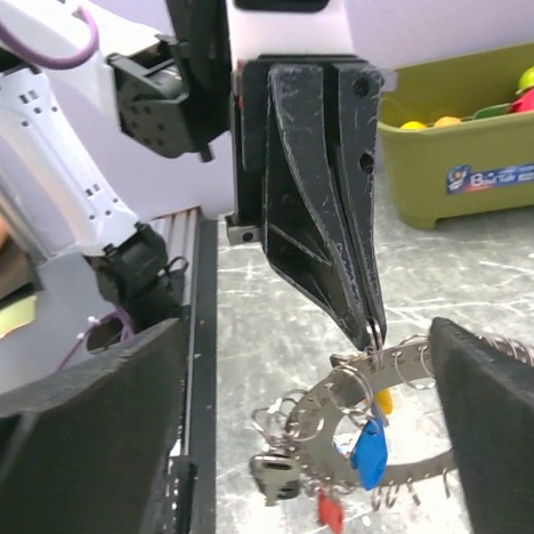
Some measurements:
To line up with the blue key at x=370, y=455, the gripper should sidestep right.
In the camera's frame, moving the yellow key at x=385, y=402 to where the blue key at x=370, y=455 is takes 0.7cm to the left, 2.2cm down and 0.6cm back.
